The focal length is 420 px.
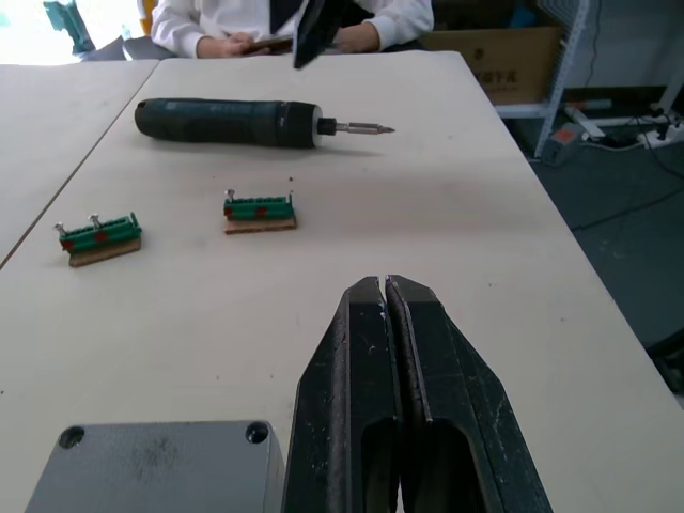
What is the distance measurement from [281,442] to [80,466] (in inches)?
3.15

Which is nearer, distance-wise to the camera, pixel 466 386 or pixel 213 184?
pixel 466 386

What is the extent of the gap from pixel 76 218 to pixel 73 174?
0.073m

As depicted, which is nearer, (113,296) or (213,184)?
(113,296)

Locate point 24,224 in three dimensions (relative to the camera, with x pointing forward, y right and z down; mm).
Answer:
(304, -232, -21)

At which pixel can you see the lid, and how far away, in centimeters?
[161, 465], 13.1 centimeters

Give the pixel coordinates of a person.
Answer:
(290, 24)

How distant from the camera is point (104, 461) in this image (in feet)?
0.436

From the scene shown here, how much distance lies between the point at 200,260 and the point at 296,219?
0.239 feet

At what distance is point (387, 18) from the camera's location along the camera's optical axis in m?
0.887

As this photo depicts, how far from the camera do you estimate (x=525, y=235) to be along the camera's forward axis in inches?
11.54

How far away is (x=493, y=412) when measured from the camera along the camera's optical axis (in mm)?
61

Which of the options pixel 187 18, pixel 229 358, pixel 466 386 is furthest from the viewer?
pixel 187 18

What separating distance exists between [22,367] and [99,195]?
155 millimetres

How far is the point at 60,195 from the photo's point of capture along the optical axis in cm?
33.2

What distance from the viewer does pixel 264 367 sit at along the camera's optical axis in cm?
21.6

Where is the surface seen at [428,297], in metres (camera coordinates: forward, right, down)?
(0.079, 0.016, 0.008)

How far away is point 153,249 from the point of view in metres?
0.283

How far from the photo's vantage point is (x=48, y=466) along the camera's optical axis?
5.20 inches
